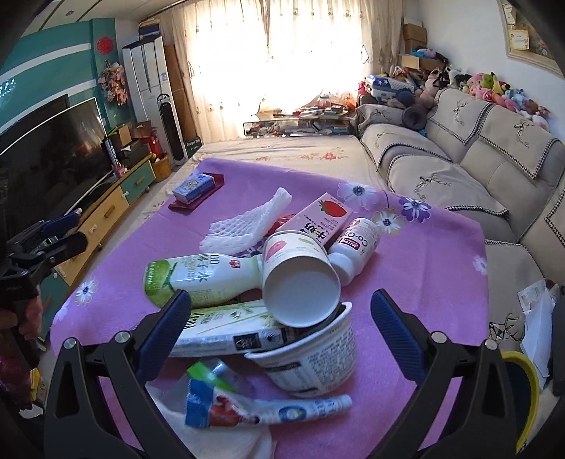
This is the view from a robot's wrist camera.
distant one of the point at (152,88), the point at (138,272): The point at (152,88).
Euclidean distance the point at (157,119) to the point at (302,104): 5.9 feet.
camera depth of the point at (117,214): 5.2 feet.
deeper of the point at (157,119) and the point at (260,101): The point at (260,101).
